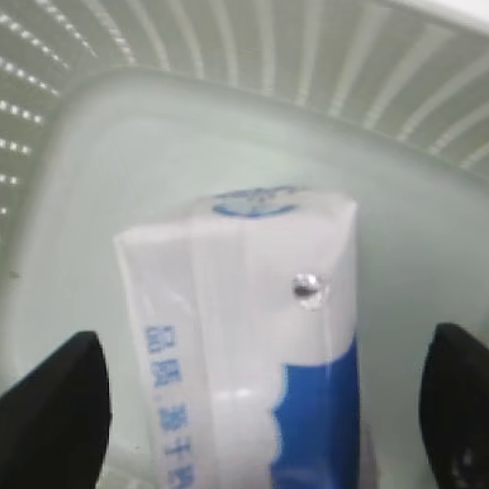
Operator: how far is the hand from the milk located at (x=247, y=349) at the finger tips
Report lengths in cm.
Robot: The gap is 3.3 cm.
